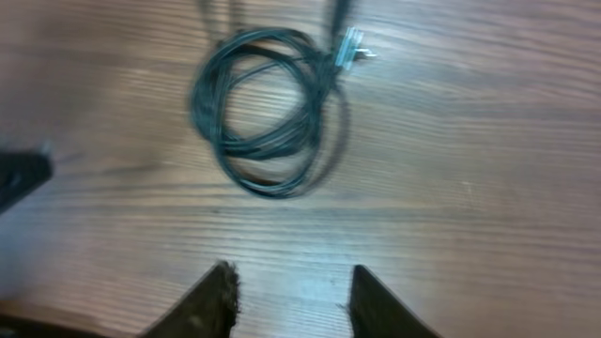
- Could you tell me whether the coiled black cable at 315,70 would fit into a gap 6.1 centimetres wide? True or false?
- false
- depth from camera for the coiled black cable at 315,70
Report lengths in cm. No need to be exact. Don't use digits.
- twenty-four centimetres
